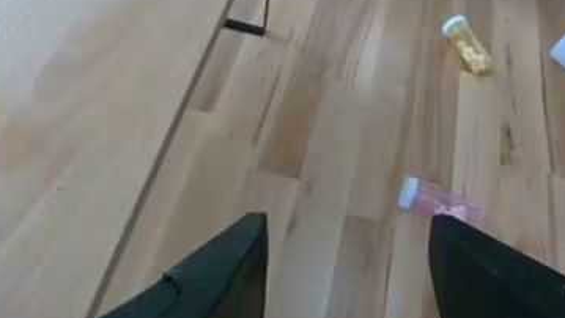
From the camera's viewpoint, the closer of the surface at [320, 290] and the surface at [60, 29] is the surface at [60, 29].
The camera's distance to the surface at [487, 218] comes out to four hundred thirty-two millimetres.
As the crow flies, the surface at [487, 218] to the surface at [320, 290] is one hundred sixty-two millimetres.
By my estimate, the surface at [92, 49] is three hundred three millimetres from the camera.
For the surface at [293, 136] versus the surface at [2, 96], the deeper object is the surface at [293, 136].
The segment joining the surface at [60, 29] and the surface at [2, 96] has a length of fifty-five millimetres.
The surface at [188, 192] appears at a camera distance of four hundred twenty-four millimetres.
Measured in 3D, the distance from the surface at [92, 49] to the surface at [293, 136] is two hundred five millimetres.
